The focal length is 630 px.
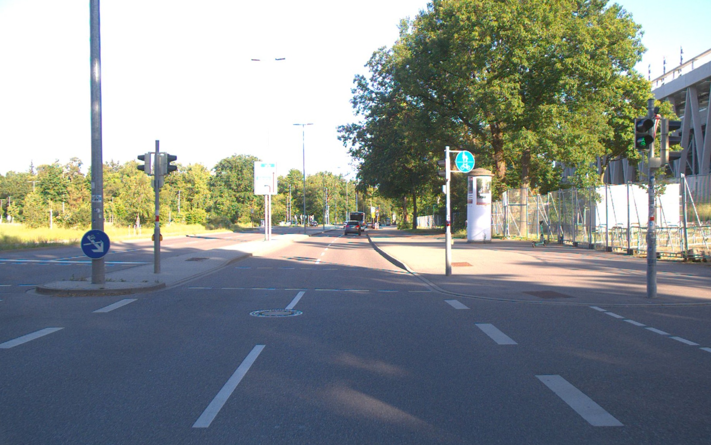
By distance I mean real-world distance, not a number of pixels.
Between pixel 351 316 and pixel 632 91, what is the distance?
5236 cm

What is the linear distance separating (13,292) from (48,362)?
7.19m

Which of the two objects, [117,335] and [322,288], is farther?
[322,288]

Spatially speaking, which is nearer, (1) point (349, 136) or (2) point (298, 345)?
(2) point (298, 345)

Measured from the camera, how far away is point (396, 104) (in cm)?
6760

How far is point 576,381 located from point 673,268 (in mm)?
14114

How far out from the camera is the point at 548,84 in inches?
1595

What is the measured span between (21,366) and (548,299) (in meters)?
8.66

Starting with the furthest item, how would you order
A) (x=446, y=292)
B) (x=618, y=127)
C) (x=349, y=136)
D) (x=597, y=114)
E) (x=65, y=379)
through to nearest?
(x=349, y=136) > (x=618, y=127) > (x=597, y=114) > (x=446, y=292) > (x=65, y=379)

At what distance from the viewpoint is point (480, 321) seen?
9.38 m

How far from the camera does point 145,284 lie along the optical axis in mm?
13674

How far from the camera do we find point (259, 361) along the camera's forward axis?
6.79 metres

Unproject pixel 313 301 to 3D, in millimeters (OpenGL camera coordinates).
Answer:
(-787, -1425, -11891)

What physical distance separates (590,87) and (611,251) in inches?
637

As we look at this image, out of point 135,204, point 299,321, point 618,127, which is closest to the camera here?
point 299,321

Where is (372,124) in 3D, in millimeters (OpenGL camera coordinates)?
(1850, 10024, -67171)

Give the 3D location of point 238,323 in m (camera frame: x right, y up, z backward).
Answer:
(-1.73, -1.43, -9.34)

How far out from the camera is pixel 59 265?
20888mm

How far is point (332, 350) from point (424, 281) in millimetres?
9387

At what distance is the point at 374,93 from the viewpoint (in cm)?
7347

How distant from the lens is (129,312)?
34.4ft

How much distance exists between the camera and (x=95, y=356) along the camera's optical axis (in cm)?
708
